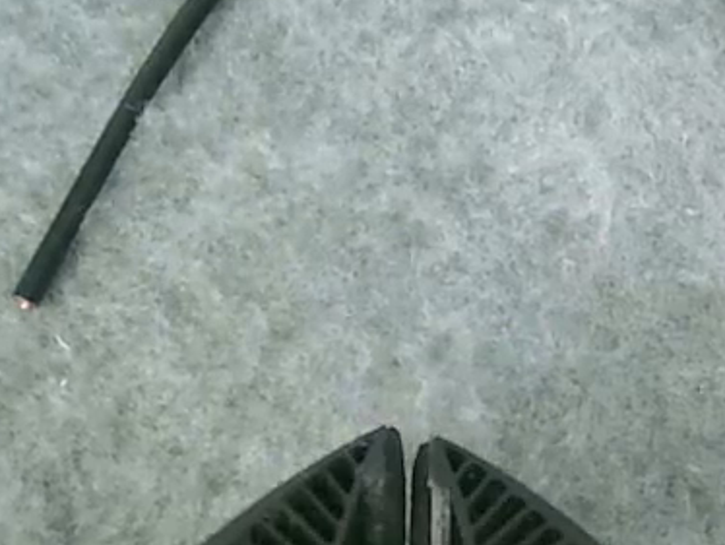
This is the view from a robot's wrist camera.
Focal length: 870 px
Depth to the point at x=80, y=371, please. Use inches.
5.9 inches.
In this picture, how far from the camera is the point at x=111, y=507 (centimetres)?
14.4 centimetres.
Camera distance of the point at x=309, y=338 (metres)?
0.159 metres.
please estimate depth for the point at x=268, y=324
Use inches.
6.2 inches.
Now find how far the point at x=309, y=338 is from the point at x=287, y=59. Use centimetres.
5.5 centimetres.
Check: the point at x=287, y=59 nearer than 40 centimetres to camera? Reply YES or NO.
YES.
